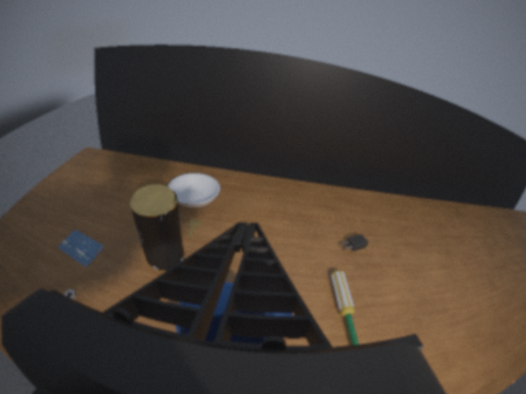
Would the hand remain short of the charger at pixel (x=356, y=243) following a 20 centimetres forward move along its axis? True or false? True.
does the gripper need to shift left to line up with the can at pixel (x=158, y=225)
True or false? True.
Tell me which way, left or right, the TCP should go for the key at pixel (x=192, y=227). Left.
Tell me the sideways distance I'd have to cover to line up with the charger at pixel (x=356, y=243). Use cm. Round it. 16 centimetres to the right.
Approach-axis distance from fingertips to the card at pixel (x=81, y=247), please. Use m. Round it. 0.14 metres.
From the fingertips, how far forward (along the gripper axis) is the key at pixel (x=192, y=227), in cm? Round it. 26 centimetres.
